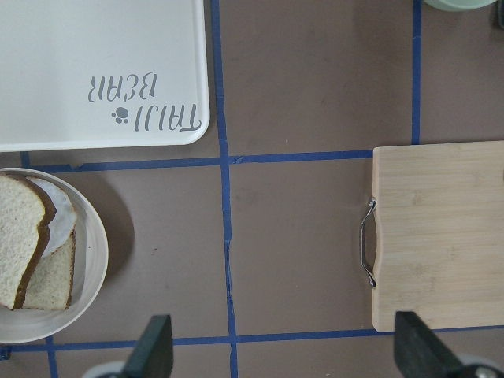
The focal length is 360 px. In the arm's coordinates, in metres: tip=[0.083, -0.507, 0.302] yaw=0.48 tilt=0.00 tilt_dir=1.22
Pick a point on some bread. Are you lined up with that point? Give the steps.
Bread: at (27, 208)
Where the gripper would land: (263, 213)
Offset right in the picture ≈ -0.268 m
Offset up in the picture ≈ 0.019 m
Picture right, in the arm's axes = (cos(yaw), sin(yaw)) = (cos(0.48), sin(0.48)) = (0.887, 0.462)
Picture up, in the arm's axes = (-sin(yaw), cos(yaw)) = (-0.462, 0.887)
Move = offset right * picture right + offset up * picture up = -0.268 * (0.887, 0.462) + 0.019 * (-0.462, 0.887) = (-0.246, -0.107) m
Goal = tip + move = (0.083, -0.507) + (-0.246, -0.107) = (-0.163, -0.614) m
Length of the move = sqrt((-0.246)^2 + (-0.107)^2) = 0.268 m
Lined up (within 0.02 m)? 0.268 >= 0.02, so no
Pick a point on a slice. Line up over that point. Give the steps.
Slice: at (51, 283)
Where the gripper would land: (263, 213)
Offset right in the picture ≈ -0.266 m
Offset up in the picture ≈ -0.080 m
Picture right, in the arm's axes = (cos(yaw), sin(yaw)) = (cos(0.48), sin(0.48)) = (0.887, 0.462)
Picture up, in the arm's axes = (-sin(yaw), cos(yaw)) = (-0.462, 0.887)
Move = offset right * picture right + offset up * picture up = -0.266 * (0.887, 0.462) + (-0.080) * (-0.462, 0.887) = (-0.199, -0.194) m
Goal = tip + move = (0.083, -0.507) + (-0.199, -0.194) = (-0.116, -0.701) m
Length of the move = sqrt((-0.199)^2 + (-0.194)^2) = 0.278 m
Lined up to begin with (within 0.02 m)? 0.278 >= 0.02, so no
